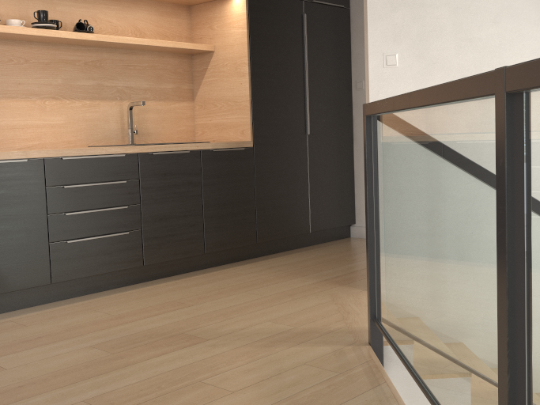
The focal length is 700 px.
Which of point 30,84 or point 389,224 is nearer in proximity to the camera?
point 389,224

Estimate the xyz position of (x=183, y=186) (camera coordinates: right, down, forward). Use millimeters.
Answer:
(-555, -105, 4520)

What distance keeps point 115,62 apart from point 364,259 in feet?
7.19

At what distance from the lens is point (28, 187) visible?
3741 mm

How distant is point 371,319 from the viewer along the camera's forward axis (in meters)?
2.91

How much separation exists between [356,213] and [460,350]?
4.19 m

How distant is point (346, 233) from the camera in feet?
19.4

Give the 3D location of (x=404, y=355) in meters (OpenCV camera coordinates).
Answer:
(0.46, 0.52, 2.39)

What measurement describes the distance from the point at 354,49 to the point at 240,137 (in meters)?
1.41

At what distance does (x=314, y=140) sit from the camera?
5468 mm

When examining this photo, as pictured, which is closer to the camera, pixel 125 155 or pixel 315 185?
pixel 125 155

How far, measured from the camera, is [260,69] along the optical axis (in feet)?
16.4

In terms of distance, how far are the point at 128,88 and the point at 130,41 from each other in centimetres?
41

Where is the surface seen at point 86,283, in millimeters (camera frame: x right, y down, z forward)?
(-1062, 469, 4084)

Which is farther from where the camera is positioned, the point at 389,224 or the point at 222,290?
the point at 222,290

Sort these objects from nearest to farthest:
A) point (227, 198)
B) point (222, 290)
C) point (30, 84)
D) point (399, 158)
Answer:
point (399, 158), point (222, 290), point (30, 84), point (227, 198)

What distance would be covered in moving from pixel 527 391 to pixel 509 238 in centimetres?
29

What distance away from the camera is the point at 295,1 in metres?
5.24

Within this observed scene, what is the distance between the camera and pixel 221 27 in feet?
16.6

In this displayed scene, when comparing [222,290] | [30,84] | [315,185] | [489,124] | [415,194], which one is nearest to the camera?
[489,124]

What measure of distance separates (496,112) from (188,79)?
4.13 meters

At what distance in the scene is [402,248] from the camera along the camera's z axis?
2342 mm

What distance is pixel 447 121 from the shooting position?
5.77 ft
